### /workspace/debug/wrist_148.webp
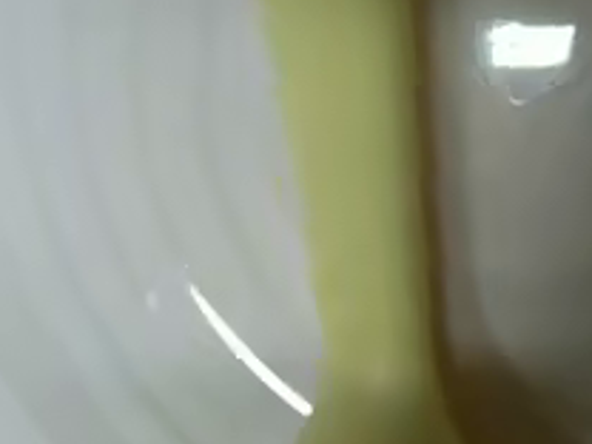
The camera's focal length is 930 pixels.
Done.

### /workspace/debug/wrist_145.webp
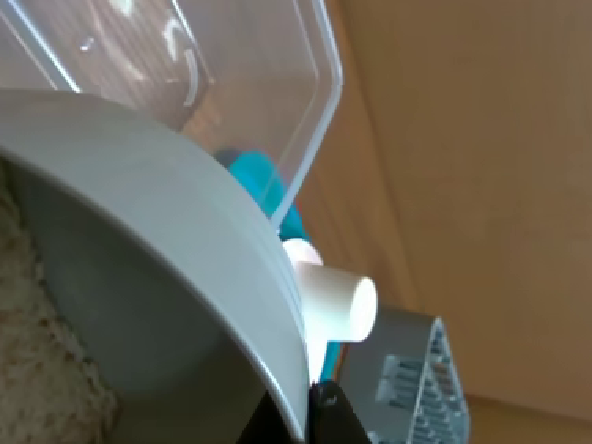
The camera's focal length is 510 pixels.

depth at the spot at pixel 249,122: 35.6 centimetres
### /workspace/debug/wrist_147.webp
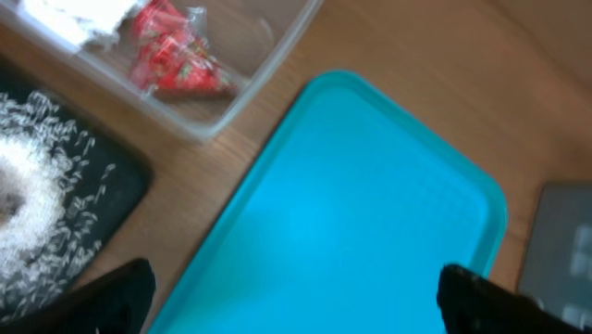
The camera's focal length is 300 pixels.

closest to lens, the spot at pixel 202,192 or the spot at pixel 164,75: the spot at pixel 164,75
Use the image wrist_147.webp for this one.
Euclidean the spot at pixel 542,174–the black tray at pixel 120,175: 53.6 centimetres
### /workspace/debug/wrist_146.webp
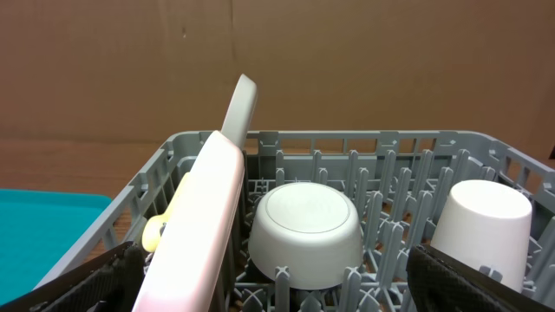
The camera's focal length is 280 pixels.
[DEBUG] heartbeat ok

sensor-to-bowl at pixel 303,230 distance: 24.2 centimetres
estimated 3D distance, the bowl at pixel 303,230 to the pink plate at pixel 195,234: 15.0 centimetres
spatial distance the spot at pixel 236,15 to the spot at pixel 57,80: 44.2 centimetres
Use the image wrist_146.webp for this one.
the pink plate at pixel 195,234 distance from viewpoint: 10.8 centimetres
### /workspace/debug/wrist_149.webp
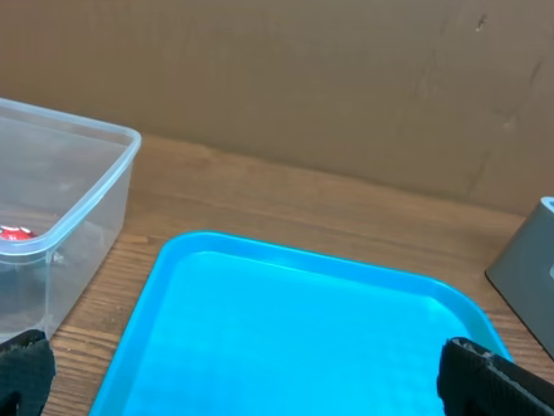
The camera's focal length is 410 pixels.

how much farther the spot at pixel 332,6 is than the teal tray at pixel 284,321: 18.6 centimetres
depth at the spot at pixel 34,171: 37.1 centimetres
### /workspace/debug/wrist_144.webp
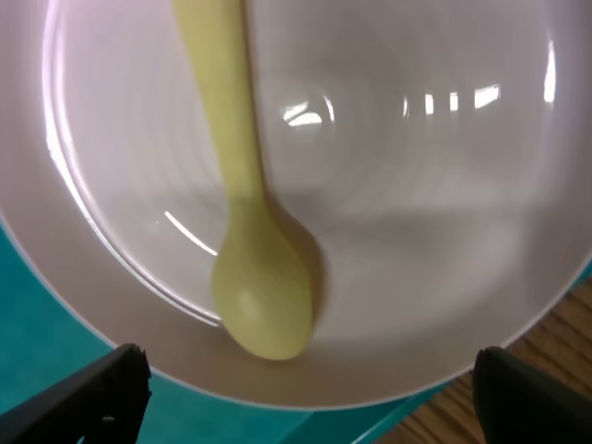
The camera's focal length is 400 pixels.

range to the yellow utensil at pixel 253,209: 13.3 centimetres
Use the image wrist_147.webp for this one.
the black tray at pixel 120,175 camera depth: 27.4 centimetres
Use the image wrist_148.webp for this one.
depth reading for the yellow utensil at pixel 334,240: 8.3 centimetres
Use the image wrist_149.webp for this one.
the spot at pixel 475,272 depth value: 48.7 centimetres
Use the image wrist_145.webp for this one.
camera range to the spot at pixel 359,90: 63.0 centimetres
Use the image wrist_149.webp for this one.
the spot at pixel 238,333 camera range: 31.4 centimetres
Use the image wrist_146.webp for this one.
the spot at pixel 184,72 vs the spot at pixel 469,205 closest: the spot at pixel 469,205
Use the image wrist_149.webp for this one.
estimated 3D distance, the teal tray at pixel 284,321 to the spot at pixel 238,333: 4.3 centimetres
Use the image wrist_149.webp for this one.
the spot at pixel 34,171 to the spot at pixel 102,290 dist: 14.5 centimetres
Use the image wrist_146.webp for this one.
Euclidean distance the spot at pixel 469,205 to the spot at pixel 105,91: 70.3 centimetres
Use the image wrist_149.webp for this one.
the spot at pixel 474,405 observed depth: 8.6 centimetres
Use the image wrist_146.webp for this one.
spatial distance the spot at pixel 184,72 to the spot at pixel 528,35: 66.1 centimetres
